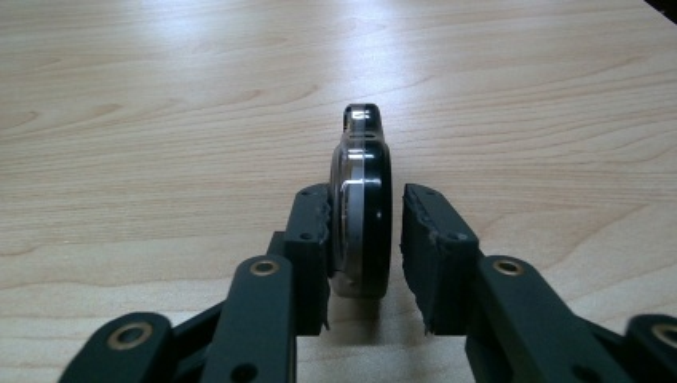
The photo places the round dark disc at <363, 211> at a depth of 79 millimetres.
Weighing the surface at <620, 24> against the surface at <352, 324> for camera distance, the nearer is the surface at <352, 324>.
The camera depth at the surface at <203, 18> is 265 millimetres.
